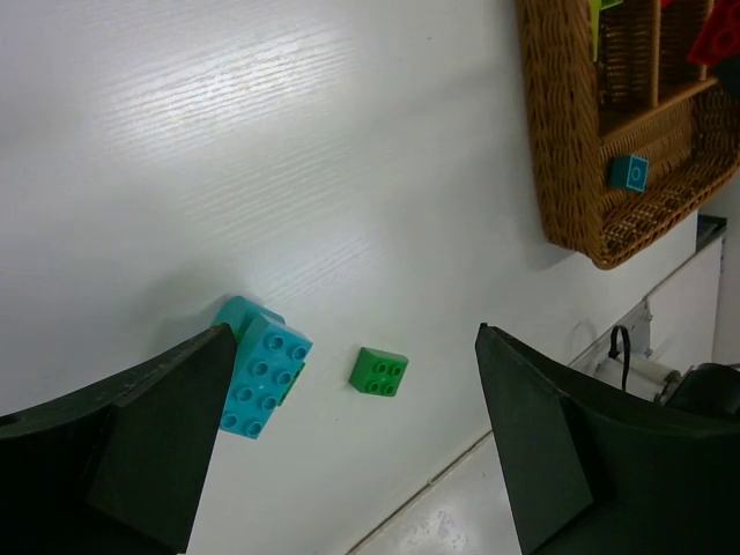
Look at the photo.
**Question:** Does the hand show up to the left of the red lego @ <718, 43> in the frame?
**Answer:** yes

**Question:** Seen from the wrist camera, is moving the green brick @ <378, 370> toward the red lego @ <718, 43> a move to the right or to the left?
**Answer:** right

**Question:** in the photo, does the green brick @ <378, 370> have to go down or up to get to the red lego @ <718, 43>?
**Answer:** up

